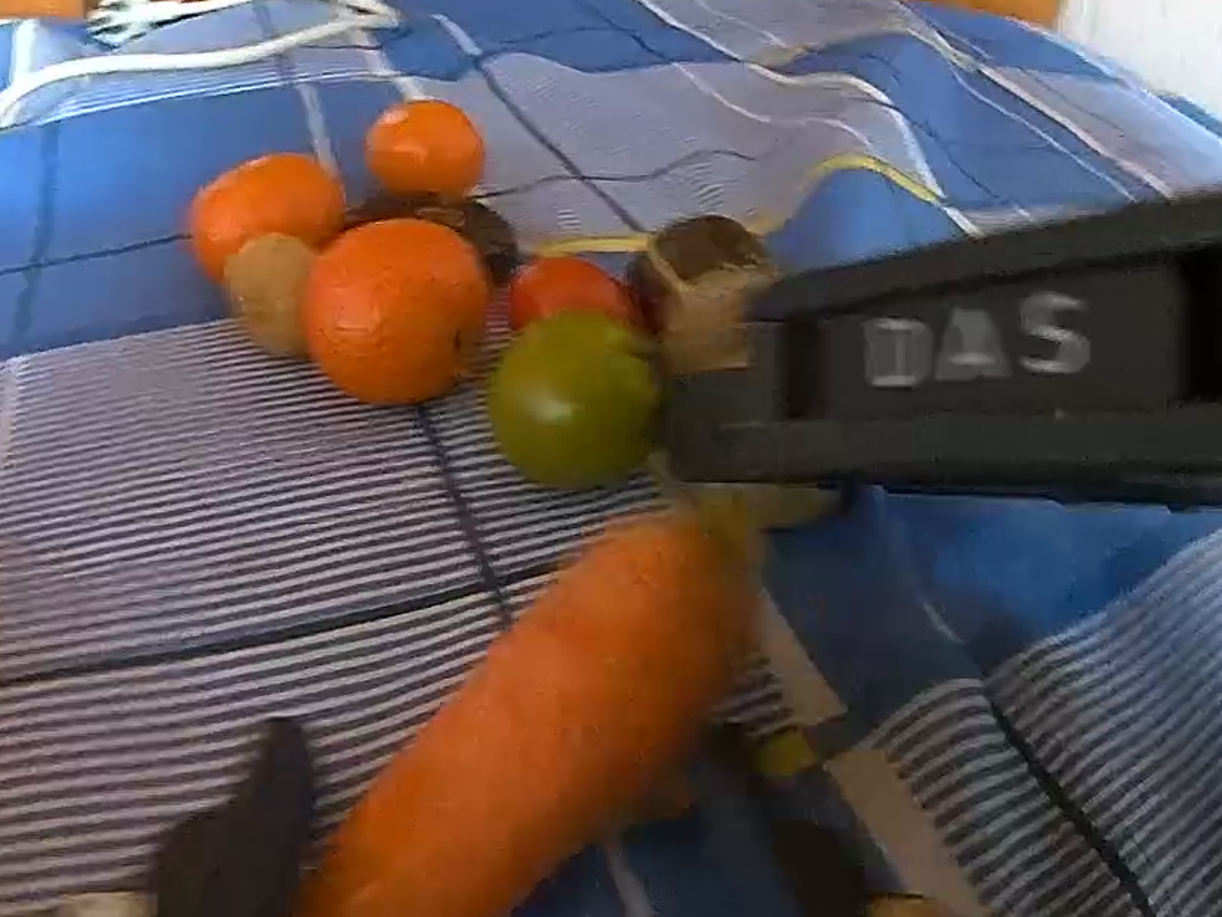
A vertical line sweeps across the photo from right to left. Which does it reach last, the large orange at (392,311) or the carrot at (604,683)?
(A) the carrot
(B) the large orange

B

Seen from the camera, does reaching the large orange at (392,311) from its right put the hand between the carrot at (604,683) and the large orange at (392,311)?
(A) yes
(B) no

A

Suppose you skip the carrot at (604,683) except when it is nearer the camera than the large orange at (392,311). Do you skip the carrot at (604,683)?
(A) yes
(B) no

B

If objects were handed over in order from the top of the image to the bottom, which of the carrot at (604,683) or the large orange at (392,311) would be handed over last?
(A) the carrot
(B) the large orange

A

